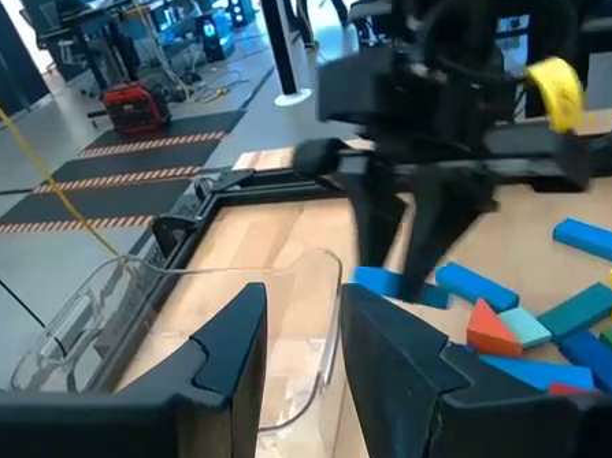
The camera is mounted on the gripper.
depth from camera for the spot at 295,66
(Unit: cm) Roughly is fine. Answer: 358 centimetres
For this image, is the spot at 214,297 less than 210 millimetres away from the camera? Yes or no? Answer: no
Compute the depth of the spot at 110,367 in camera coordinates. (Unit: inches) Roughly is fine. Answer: 17 inches
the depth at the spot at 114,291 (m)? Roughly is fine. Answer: 0.45 metres
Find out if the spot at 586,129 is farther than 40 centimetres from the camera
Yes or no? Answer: yes
